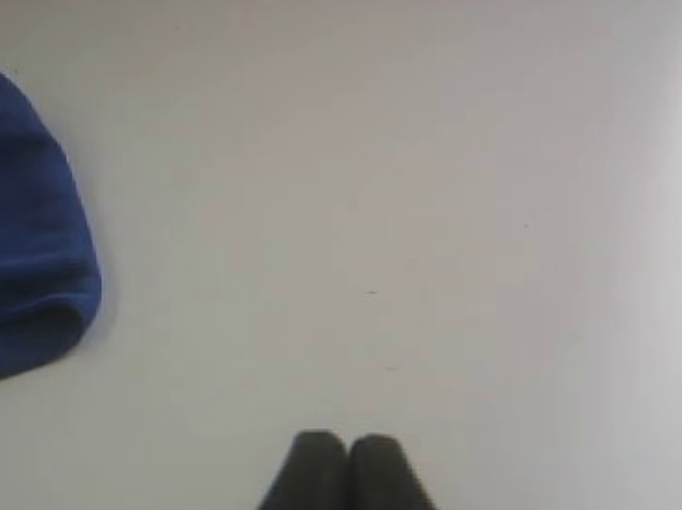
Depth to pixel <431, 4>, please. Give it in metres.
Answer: 0.663 metres
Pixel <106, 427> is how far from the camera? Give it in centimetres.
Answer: 33.5 centimetres
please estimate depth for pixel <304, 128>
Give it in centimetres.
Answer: 51.7 centimetres
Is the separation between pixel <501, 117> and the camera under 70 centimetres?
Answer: yes
